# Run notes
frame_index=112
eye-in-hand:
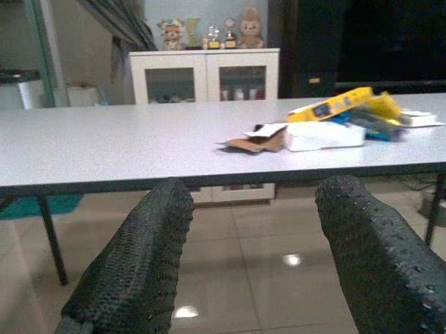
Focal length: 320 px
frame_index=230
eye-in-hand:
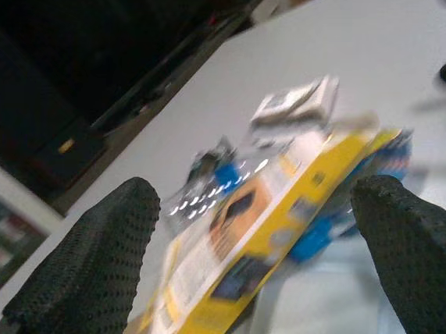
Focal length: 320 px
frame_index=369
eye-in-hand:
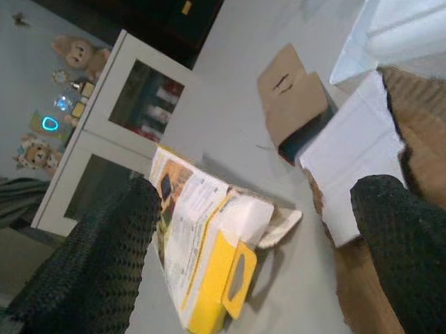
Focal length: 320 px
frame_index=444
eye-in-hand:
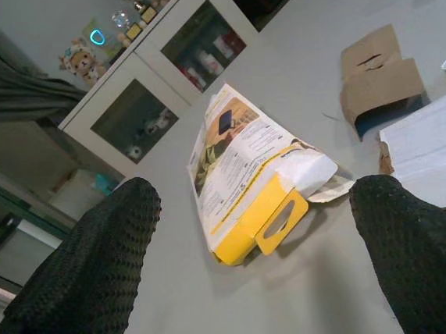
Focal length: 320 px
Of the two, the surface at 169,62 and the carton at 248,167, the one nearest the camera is the carton at 248,167.
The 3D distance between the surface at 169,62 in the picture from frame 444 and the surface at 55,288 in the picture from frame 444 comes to 1071 mm.
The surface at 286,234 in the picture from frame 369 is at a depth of 206 mm.
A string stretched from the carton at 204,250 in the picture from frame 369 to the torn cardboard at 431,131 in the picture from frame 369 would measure 149 mm.
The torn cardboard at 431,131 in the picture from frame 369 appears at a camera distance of 138 mm.
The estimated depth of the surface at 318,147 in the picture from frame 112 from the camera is 548 mm.
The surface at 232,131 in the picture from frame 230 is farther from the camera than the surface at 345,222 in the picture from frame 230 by 264 mm.
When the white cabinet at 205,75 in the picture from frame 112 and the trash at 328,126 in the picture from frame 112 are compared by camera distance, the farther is the white cabinet.
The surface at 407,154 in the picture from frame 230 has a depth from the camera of 242 mm.
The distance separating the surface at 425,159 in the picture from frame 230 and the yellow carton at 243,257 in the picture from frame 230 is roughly 165 mm.
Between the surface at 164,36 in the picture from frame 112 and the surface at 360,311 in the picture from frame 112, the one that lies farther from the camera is the surface at 164,36 in the picture from frame 112.
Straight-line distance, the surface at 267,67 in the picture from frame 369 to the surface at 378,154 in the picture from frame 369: 220 mm.
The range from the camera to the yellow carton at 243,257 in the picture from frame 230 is 187 mm.
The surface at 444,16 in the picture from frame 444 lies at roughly 253 mm from the camera.
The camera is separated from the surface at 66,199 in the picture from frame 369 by 1025 mm.
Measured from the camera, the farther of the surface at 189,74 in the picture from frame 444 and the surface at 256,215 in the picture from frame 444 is the surface at 189,74 in the picture from frame 444.
